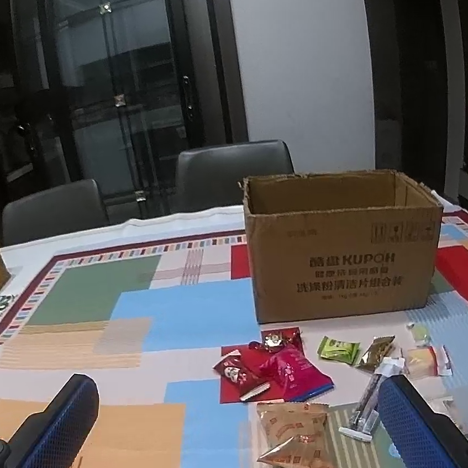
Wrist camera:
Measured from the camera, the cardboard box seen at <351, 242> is 361 mm away.
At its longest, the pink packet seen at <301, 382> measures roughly 60 mm.
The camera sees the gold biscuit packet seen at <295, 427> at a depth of 260 mm.
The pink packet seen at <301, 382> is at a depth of 321 mm.
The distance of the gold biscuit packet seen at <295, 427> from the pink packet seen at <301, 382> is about 66 mm.
